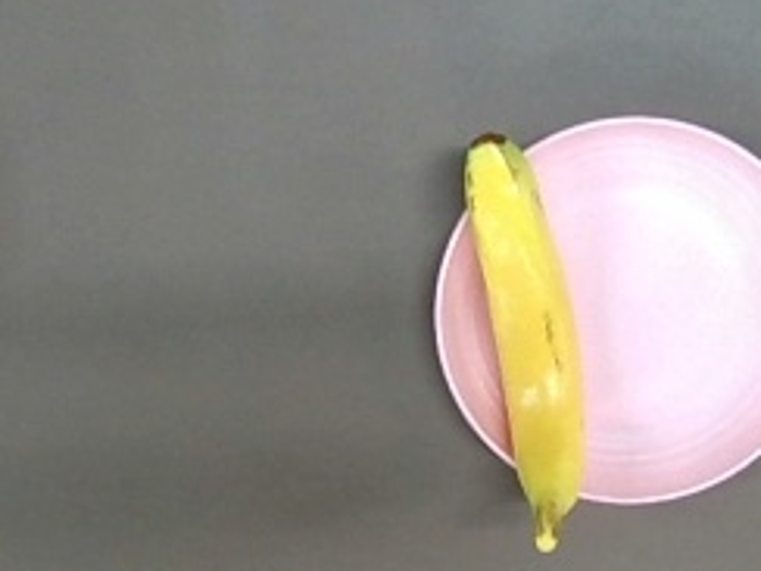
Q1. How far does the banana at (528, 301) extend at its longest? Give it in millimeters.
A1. 182 millimetres

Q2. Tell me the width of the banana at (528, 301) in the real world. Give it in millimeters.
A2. 39 millimetres

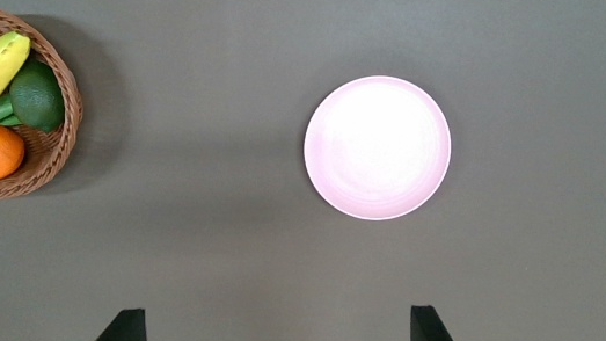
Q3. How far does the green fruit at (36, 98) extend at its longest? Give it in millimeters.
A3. 87 millimetres

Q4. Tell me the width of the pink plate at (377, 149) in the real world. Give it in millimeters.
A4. 196 millimetres

